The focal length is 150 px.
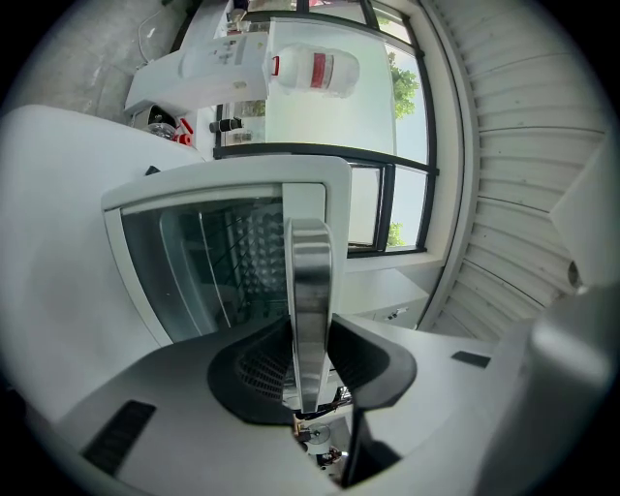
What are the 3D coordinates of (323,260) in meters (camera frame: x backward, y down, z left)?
(-0.073, 0.008, -0.007)

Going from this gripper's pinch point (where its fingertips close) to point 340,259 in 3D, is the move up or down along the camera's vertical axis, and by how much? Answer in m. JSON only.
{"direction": "up", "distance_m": 0.042}

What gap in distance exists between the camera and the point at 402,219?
148.7cm

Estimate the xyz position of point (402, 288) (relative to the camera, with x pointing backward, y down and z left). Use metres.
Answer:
(-0.909, 0.309, -0.660)

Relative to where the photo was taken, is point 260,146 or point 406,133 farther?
point 406,133

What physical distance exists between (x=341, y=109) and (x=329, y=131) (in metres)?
0.256

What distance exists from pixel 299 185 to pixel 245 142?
53.12 inches

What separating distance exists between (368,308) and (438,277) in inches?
56.64

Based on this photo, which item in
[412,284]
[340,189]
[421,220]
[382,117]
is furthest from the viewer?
[421,220]

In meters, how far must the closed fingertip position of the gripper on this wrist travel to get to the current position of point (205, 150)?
1.238

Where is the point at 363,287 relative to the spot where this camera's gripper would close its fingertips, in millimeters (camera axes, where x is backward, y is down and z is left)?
(-835, 239, -366)

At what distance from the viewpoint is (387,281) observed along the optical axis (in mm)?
1001

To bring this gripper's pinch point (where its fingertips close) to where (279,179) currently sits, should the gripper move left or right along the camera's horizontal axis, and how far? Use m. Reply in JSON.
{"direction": "left", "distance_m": 0.028}

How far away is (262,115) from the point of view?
970 millimetres

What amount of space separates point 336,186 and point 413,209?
1854 millimetres

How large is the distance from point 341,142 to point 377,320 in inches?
55.35

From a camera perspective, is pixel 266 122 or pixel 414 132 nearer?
pixel 266 122

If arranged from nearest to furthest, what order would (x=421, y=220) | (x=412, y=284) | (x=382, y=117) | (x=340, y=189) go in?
1. (x=340, y=189)
2. (x=412, y=284)
3. (x=382, y=117)
4. (x=421, y=220)

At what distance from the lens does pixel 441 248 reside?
1.335 metres

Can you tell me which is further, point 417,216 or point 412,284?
point 417,216

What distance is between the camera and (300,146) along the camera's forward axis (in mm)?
1001

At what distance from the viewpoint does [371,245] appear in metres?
1.497

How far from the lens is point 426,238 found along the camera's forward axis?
1.542 m

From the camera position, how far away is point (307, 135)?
1075 mm

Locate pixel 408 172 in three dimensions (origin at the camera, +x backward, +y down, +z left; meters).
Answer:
(-1.312, -0.775, -1.072)

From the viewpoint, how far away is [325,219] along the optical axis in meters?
0.103

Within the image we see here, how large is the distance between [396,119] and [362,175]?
757mm
